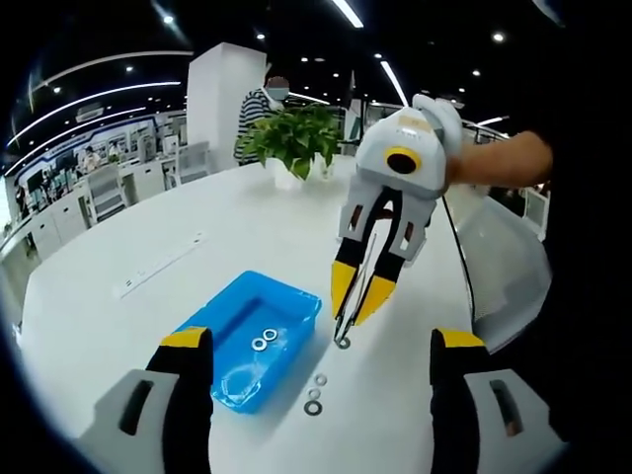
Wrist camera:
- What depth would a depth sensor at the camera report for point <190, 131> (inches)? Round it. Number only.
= 108
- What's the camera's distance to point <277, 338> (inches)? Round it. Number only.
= 10
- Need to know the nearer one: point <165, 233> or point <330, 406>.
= point <330, 406>
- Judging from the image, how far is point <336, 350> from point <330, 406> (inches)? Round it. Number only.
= 3
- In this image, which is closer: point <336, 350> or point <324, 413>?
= point <324, 413>
